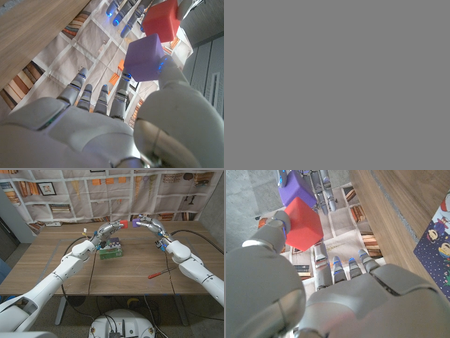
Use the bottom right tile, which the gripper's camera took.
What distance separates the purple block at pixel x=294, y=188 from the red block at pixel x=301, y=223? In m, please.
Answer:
0.064 meters.
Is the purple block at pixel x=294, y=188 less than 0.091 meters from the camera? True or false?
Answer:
False.
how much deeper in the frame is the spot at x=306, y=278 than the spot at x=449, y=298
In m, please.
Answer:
0.405 meters.
